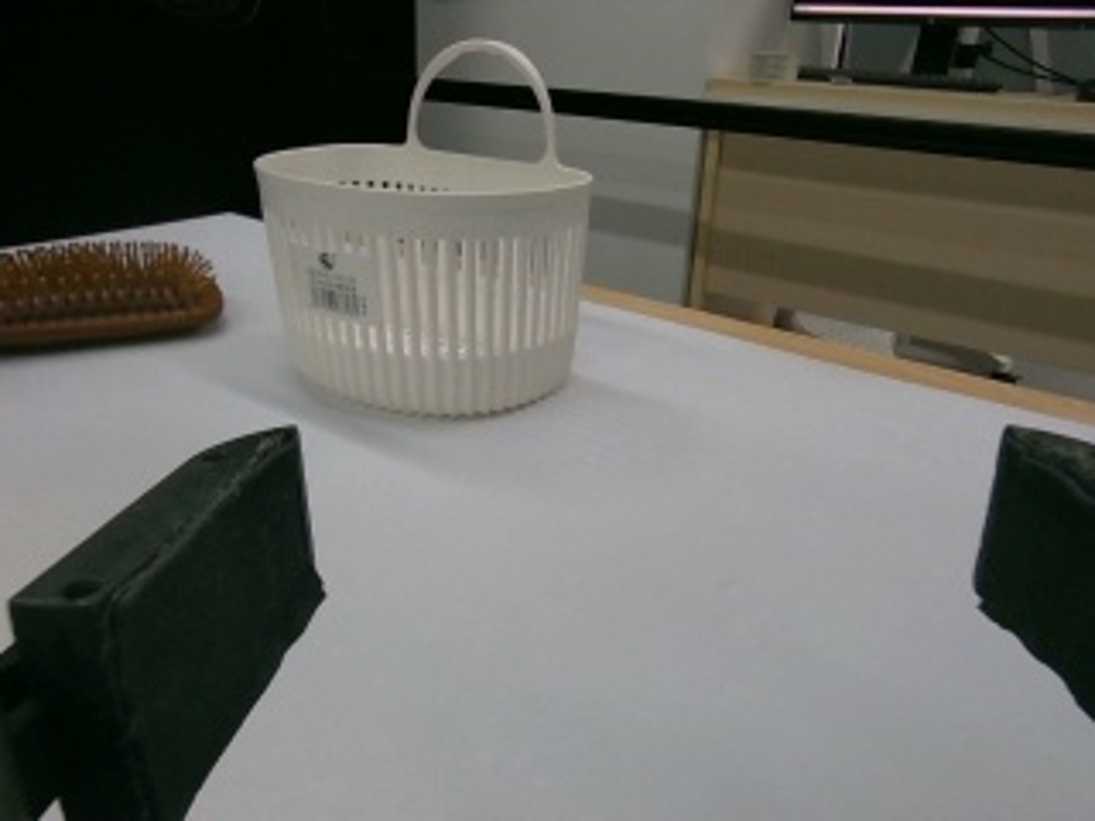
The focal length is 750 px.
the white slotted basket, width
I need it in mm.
142 millimetres
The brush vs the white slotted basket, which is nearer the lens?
The white slotted basket
